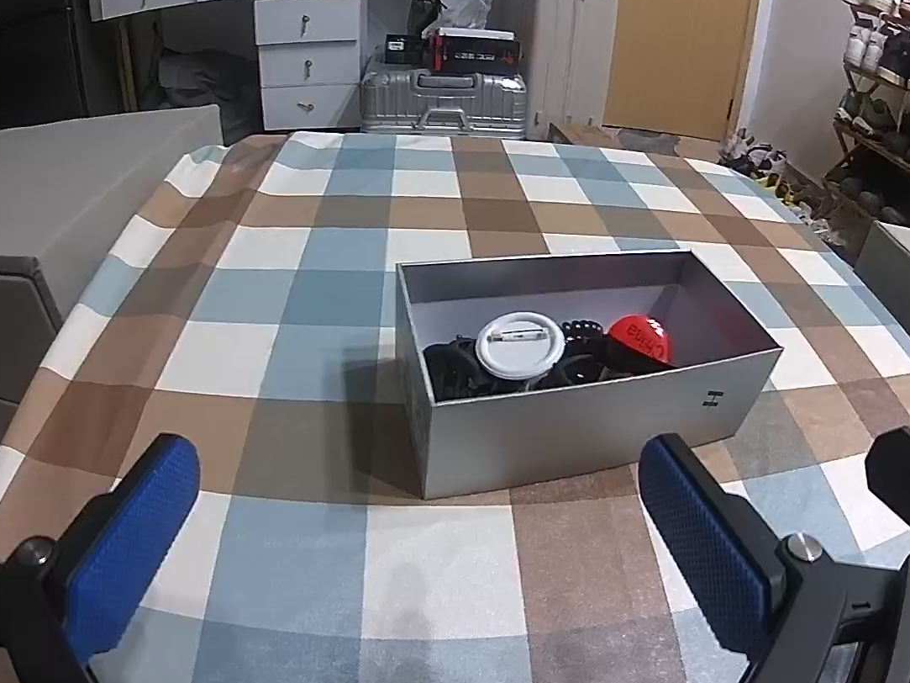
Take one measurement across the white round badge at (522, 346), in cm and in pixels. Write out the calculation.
Real size ≈ 4.3 cm
Edges: (475, 346), (565, 346)
Apparent size = 565 − 475 = 90 px
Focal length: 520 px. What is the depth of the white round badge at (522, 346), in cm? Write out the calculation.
Distance from the camera = focal length × real size ÷ apparent size = 520 × 4.3 ÷ 90 = 24.8 cm
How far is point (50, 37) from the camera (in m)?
1.323
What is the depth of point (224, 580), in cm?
17.9
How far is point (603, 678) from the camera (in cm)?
14.7
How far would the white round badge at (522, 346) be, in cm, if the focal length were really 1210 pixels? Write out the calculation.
Distance from the camera = focal length × real size ÷ apparent size = 1210 × 4.3 ÷ 90 = 57.8 cm
